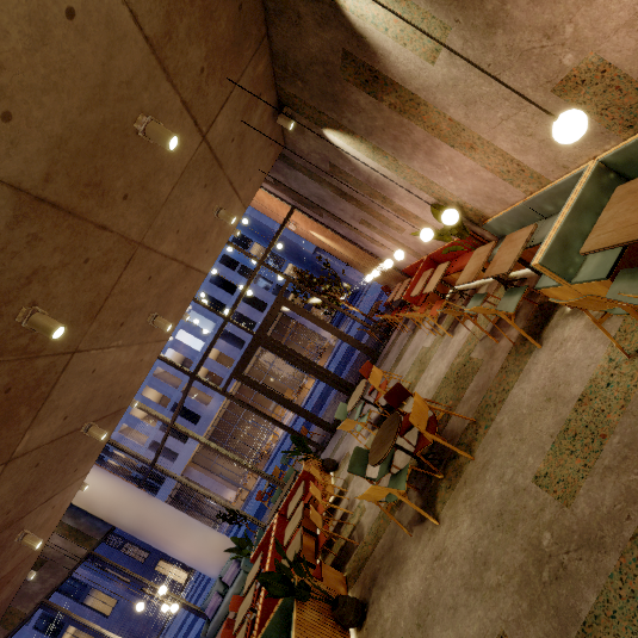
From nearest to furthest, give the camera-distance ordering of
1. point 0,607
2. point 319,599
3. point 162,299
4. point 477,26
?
point 477,26
point 319,599
point 162,299
point 0,607

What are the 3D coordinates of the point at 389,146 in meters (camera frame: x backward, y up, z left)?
(-5.56, 2.51, -1.03)

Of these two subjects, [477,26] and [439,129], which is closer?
[477,26]

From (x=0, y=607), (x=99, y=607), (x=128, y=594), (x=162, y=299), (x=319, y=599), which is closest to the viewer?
(x=319, y=599)

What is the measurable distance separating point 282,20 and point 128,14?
221 cm

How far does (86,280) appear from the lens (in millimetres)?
4108

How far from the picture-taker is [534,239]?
4.79 m

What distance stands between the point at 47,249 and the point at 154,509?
11532 millimetres

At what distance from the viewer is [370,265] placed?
533 inches

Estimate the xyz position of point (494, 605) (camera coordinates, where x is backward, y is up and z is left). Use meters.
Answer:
(-2.90, -2.25, -1.38)

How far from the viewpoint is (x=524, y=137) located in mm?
3926

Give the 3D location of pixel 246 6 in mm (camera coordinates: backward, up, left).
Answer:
(-4053, 3240, 746)

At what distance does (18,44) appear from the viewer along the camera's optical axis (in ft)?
7.49

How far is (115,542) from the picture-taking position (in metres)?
43.1

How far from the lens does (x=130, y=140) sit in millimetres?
3559

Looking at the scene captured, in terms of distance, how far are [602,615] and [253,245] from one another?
202 feet

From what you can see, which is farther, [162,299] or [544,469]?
[162,299]

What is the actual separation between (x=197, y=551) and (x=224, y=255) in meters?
53.6

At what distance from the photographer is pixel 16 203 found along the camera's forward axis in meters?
2.83

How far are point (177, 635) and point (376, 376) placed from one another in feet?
89.0

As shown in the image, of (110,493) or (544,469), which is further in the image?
(110,493)

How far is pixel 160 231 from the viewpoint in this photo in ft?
16.4

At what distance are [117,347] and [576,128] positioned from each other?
587 centimetres
